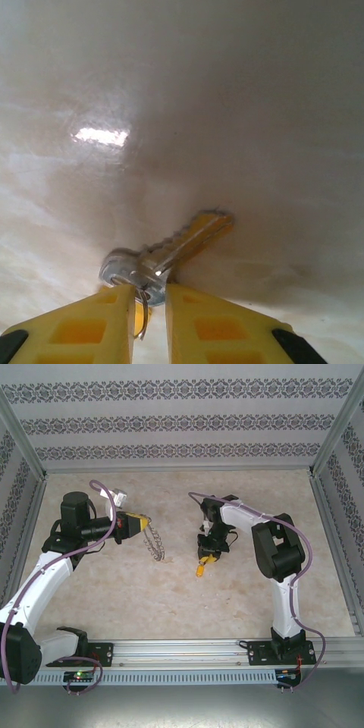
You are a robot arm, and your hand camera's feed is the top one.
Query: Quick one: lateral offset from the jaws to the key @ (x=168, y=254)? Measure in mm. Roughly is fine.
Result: 5 millimeters to the right.
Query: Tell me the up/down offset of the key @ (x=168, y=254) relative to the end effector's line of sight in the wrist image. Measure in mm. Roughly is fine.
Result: 19 millimeters up.
